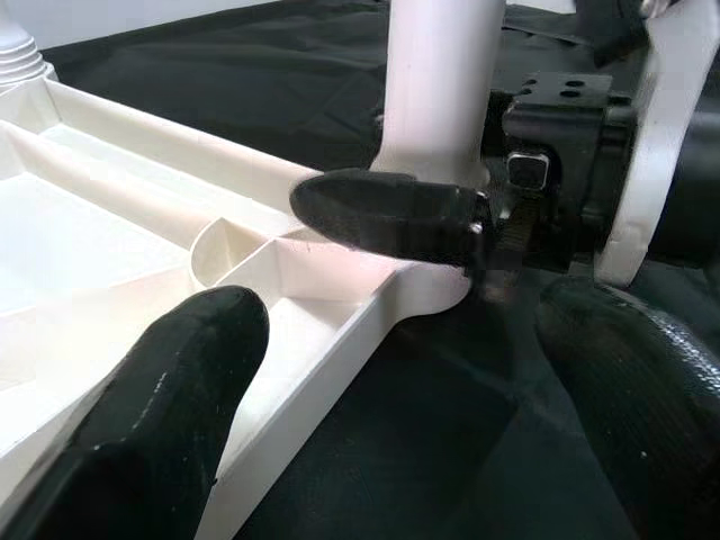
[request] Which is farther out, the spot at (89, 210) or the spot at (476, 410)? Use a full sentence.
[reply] Of the spot at (89, 210) and the spot at (476, 410), the one sitting further away is the spot at (89, 210).
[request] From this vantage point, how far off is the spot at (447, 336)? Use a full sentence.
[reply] The spot at (447, 336) appears at a camera distance of 18.8 centimetres.
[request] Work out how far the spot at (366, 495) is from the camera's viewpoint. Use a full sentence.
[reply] Seen from the camera, the spot at (366, 495) lies at a depth of 14.2 centimetres.
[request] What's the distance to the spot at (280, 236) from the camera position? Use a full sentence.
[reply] The camera sees the spot at (280, 236) at a depth of 18.0 centimetres.
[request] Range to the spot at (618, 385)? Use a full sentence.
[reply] Measured from the camera, the spot at (618, 385) is 7.0 centimetres away.
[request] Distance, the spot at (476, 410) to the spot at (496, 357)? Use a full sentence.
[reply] The spot at (476, 410) and the spot at (496, 357) sit about 2.6 centimetres from each other.
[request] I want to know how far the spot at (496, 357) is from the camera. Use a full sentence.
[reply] Looking through the camera, the spot at (496, 357) is about 17.9 centimetres away.
